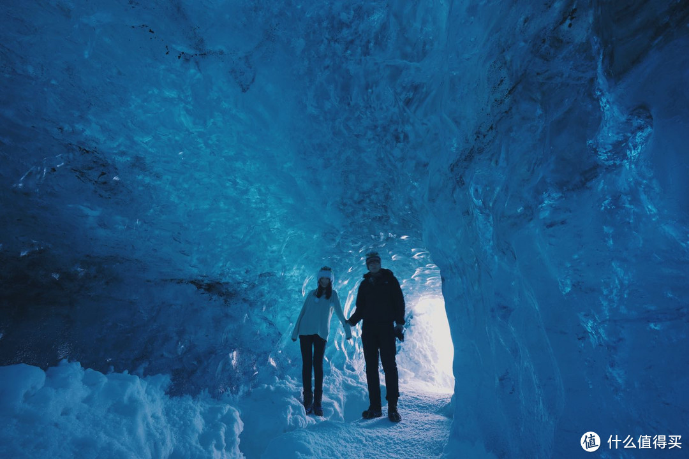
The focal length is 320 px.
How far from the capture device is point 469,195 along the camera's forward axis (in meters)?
2.91

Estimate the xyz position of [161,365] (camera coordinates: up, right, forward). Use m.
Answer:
(-1.55, -2.08, 3.68)

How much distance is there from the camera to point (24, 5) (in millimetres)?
2555

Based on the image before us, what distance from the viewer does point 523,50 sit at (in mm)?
2332

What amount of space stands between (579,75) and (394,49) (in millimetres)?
1798

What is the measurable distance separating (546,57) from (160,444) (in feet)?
12.7

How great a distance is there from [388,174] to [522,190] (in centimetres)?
247

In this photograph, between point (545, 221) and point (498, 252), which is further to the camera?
point (498, 252)

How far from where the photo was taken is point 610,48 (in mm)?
1813

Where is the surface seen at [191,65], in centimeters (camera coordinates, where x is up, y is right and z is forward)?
(166, -156, 329)

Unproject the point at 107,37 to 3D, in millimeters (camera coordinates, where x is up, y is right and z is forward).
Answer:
(1722, -2122, 2902)

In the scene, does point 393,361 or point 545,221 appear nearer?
point 545,221

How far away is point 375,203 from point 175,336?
11.1 ft

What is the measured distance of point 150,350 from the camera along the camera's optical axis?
3.77m

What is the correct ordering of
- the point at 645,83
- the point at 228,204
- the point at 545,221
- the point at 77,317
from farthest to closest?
the point at 228,204
the point at 77,317
the point at 545,221
the point at 645,83

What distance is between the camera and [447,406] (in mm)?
3730

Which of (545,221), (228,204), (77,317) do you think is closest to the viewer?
(545,221)

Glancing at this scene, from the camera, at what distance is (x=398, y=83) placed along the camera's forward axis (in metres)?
3.49

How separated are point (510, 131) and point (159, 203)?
151 inches

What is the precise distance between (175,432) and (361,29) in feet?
13.0

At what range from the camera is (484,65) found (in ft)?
8.86

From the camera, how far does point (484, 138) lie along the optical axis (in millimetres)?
2727

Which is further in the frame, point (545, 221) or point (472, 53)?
point (472, 53)
